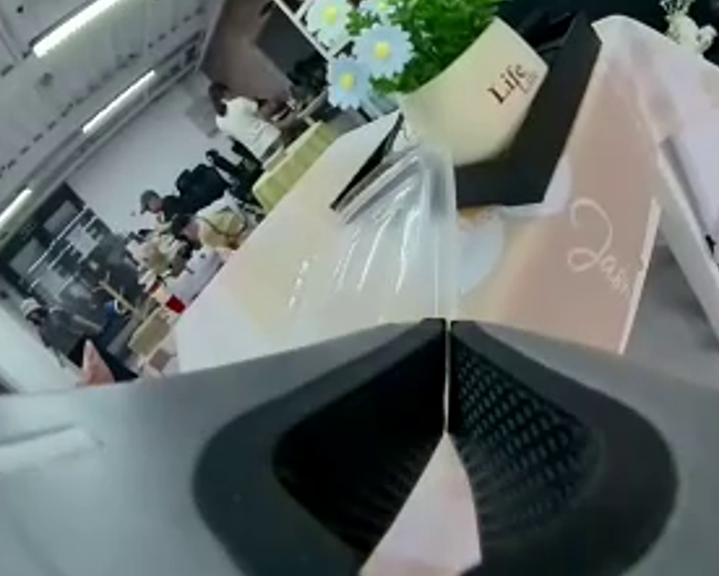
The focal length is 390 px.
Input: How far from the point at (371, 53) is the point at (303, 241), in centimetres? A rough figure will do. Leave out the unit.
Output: 41
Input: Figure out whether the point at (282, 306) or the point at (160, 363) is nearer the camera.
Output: point at (282, 306)
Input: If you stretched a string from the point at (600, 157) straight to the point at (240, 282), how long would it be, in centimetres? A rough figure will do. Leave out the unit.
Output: 61
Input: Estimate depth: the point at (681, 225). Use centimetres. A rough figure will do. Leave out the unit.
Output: 43
